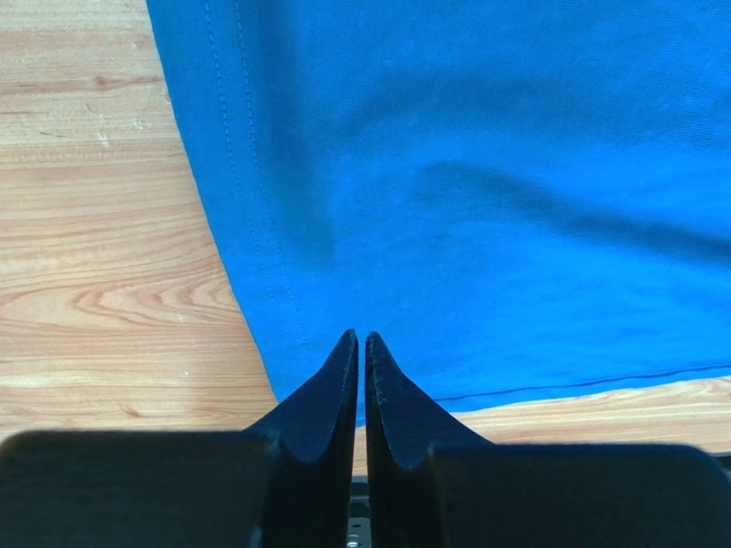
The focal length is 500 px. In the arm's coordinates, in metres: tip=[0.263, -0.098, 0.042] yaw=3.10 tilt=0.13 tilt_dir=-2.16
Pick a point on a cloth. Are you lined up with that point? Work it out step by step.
Cloth: pixel (520, 183)
Going straight down, the gripper lands at: (355, 260)
Offset right in the image ≈ 0.052 m
Offset up in the image ≈ 0.032 m
Image right, in the arm's axes = (cos(yaw), sin(yaw)) = (cos(3.10), sin(3.10)) = (-0.999, 0.042)
Image up, in the arm's axes = (-sin(yaw), cos(yaw)) = (-0.042, -0.999)
Move = offset right × image right + offset up × image up = 0.052 × (-0.999, 0.042) + 0.032 × (-0.042, -0.999) = (-0.053, -0.030) m
New position = tip + move = (0.263, -0.098) + (-0.053, -0.030) = (0.210, -0.128) m
Distance to move = √((-0.053)² + (-0.030)²) = 0.061 m
Lined up (within 0.02 m)? 0.061 ≥ 0.02, so no
